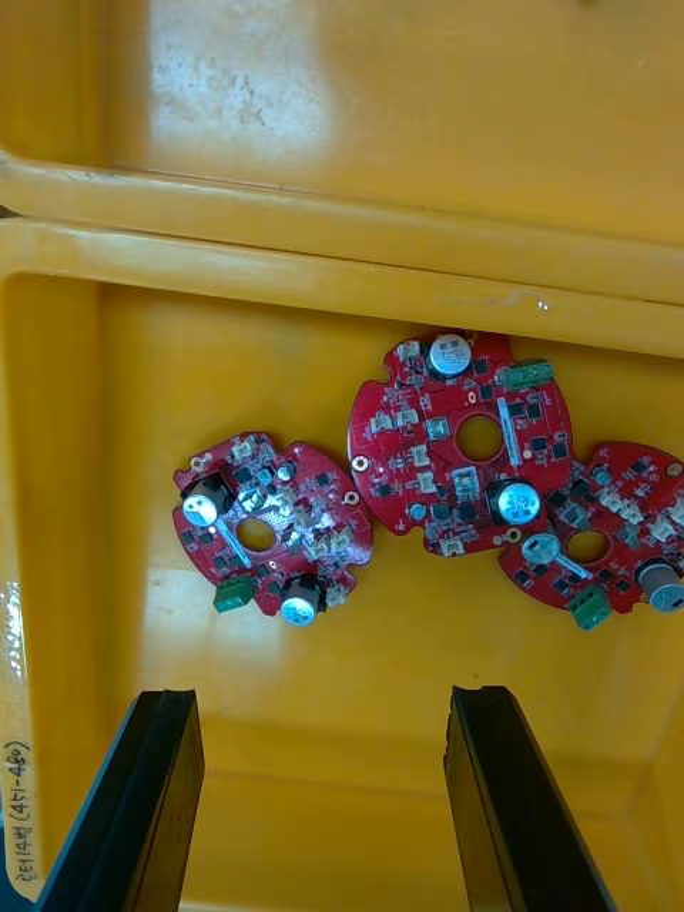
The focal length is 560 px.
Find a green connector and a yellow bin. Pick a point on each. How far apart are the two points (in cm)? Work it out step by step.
Green connector: pixel (592, 606), depth ≈ 25.8 cm
Yellow bin: pixel (328, 764), depth ≈ 31.6 cm
Difference in the image plane ≈ 16.3 cm
Depth difference = 31.6 - 25.8 = 5.8 cm
Straight-line distance = √(difference in the image plane² + depth difference²) = √(16.3² + 5.8²) = 17.3 cm
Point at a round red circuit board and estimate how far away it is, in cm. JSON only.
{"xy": [640, 502], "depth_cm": 23.9}
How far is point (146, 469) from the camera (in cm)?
25.6
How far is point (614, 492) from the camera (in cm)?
23.8
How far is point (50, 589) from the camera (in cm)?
22.6
